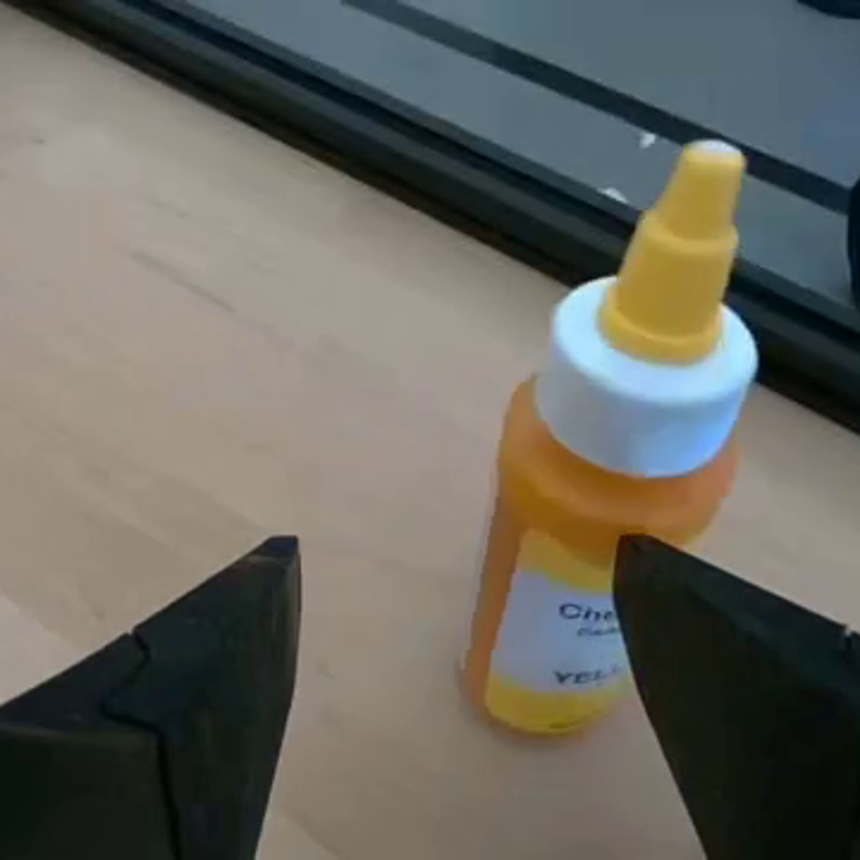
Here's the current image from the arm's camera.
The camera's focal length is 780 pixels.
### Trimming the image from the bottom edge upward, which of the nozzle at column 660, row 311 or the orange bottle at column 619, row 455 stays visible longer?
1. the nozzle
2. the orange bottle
1

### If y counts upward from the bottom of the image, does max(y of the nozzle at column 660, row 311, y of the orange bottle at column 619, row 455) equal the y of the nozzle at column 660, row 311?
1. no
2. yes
2

